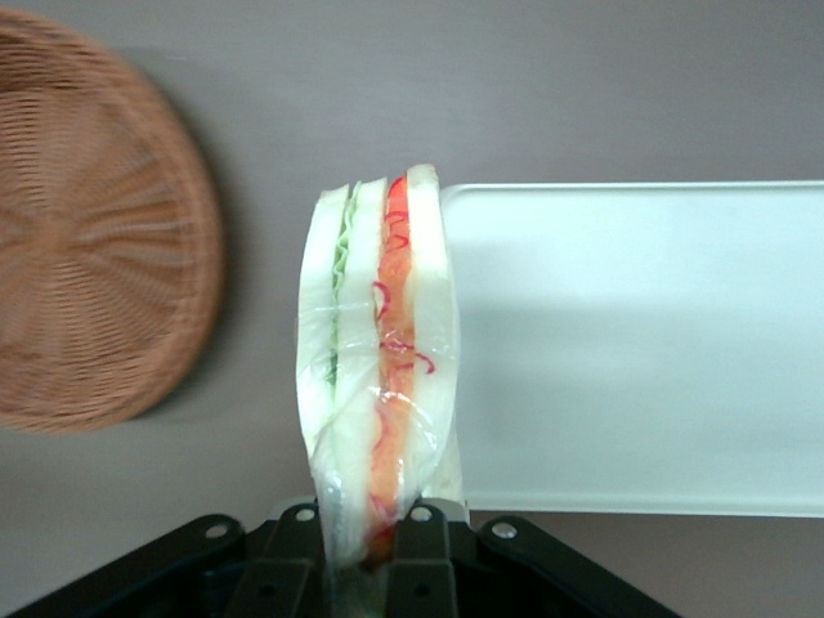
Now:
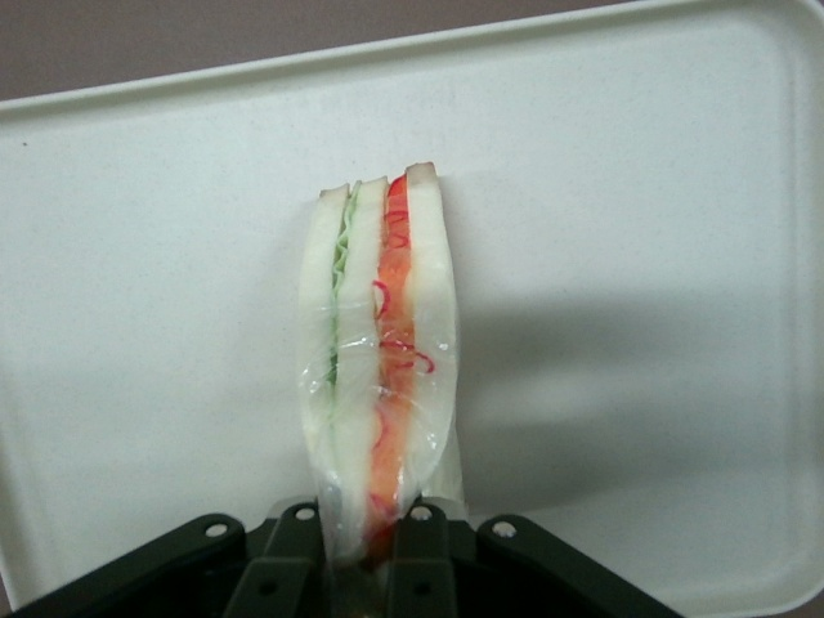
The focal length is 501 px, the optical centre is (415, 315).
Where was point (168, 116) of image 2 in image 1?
[586, 197]
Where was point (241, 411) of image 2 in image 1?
[582, 364]
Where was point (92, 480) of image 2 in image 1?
[484, 391]
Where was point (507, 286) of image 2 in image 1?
[752, 316]
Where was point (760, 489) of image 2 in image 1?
out of view
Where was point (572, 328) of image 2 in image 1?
[782, 344]
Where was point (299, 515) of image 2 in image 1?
on the gripper
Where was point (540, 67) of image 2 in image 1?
[801, 201]
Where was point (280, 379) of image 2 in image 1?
[609, 349]
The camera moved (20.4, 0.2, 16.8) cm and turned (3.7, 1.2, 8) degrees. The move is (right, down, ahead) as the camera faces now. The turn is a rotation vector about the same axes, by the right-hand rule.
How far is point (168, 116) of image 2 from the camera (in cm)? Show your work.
Same point in image 1: (586, 197)
Lens distortion: small
Without the rotation = (586, 197) rotated by (-3.7, -1.2, -8) degrees = (557, 210)
Disparity in x = 557 - 168 = 389 px
Pixels from centre = 557 - 415 = 142 px
Depth = (focal length × move right - pixels from centre × move ahead) / disparity = (501 × 20.4 - 142 × 16.8) / 389 = (10220.4 - 2385.6) / 389 = 7834.8 / 389 = 20.1 cm
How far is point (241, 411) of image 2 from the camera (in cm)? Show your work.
Same point in image 1: (582, 364)
Lens distortion: small
Without the rotation = (582, 364) rotated by (-3.7, -1.2, -8) degrees = (579, 373)
Disparity in x = 579 - 241 = 338 px
Pixels from centre = 579 - 415 = 164 px
Depth = (focal length × move right - pixels from centre × move ahead) / disparity = (501 × 20.4 - 164 × 16.8) / 338 = (10220.4 - 2755.2) / 338 = 7465.2 / 338 = 22.1 cm
